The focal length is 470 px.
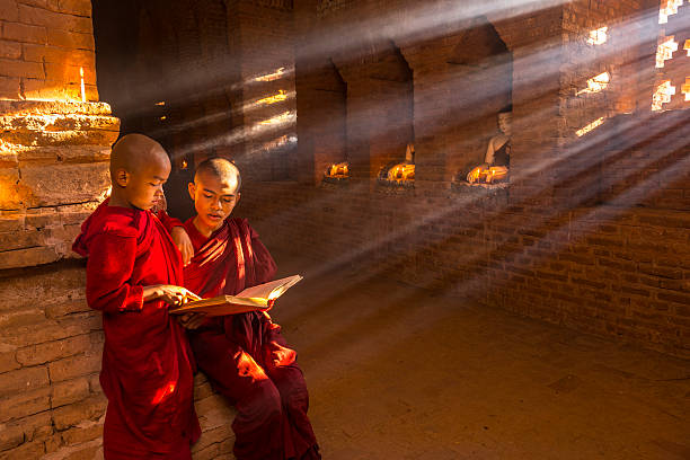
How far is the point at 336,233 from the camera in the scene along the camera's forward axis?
8164 mm

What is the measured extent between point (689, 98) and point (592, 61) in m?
2.27

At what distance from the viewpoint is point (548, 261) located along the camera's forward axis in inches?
206

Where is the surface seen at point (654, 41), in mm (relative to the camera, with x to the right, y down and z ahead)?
(4206, -2566, 6340)

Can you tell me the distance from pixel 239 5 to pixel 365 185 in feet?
18.3

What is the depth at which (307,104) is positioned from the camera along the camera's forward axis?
334 inches

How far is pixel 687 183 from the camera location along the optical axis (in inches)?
181

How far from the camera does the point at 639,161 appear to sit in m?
4.89

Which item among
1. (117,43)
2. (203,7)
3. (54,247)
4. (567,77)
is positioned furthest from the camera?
(117,43)

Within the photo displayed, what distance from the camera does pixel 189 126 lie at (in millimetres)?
12742

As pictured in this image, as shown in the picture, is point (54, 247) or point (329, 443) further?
point (329, 443)

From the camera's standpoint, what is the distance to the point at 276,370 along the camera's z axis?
102 inches

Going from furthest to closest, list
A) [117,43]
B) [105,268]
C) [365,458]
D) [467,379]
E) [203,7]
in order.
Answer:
[117,43]
[203,7]
[467,379]
[365,458]
[105,268]

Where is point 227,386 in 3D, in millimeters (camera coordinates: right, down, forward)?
(-618, 819, 2447)

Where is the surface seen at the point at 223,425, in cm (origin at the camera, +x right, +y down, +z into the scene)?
(-66, 107, 254)

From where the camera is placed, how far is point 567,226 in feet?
16.5

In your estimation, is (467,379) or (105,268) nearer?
(105,268)

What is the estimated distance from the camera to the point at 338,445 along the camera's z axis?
10.3ft

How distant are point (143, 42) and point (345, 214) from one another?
11895 mm

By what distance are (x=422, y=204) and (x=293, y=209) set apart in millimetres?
3263

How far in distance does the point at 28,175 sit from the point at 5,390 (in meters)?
1.03

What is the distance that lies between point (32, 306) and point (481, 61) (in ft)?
20.1

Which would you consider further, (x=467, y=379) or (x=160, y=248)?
(x=467, y=379)
